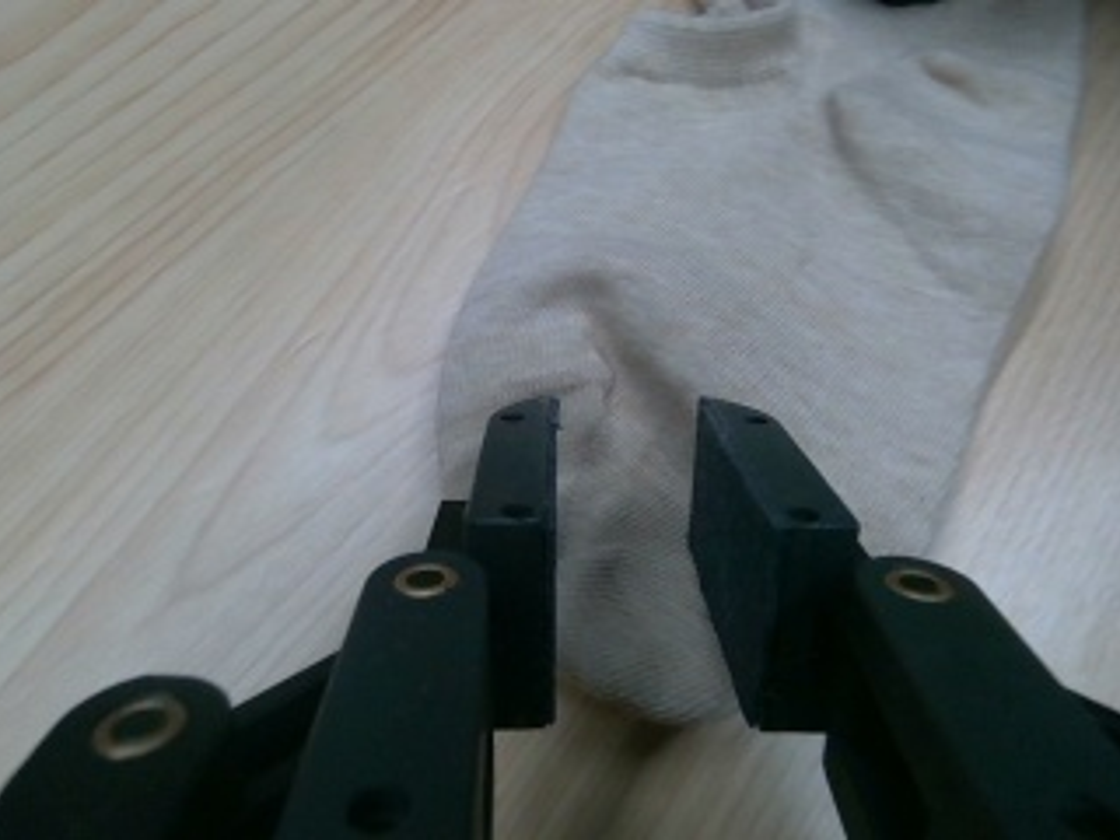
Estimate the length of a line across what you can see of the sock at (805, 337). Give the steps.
Actual span ≈ 7.6 cm
Opposite edges: (513, 224), (973, 403)
Apparent span = √((973 - 513)² + (403 - 224)²) = 494 px
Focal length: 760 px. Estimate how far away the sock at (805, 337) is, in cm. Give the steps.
Distance = focal length · actual span / apparent span = 760 · 7.6 / 494 = 11.7 cm
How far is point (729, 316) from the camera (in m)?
0.108
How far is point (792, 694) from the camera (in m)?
0.075
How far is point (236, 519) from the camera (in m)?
0.116
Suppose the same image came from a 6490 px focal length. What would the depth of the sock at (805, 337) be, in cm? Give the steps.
Distance = focal length · actual span / apparent span = 6490 · 7.6 / 494 = 99.8 cm
